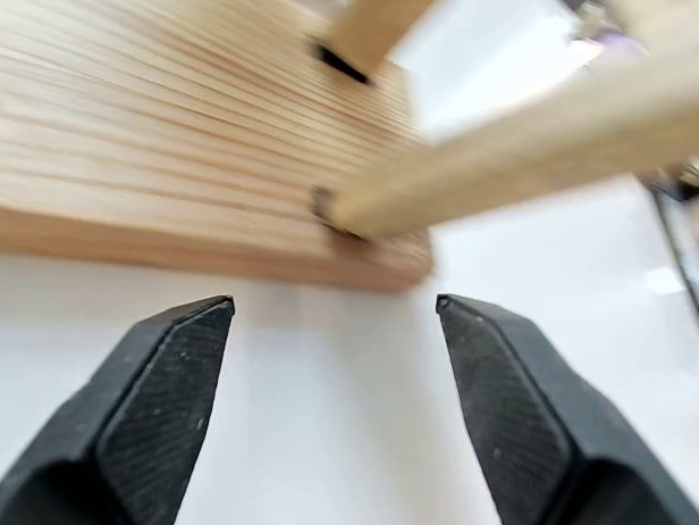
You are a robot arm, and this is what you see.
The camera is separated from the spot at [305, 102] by 6.0 inches.
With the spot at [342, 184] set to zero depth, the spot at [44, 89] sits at -1.5 inches.
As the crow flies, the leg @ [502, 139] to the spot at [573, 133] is 0.6 inches.
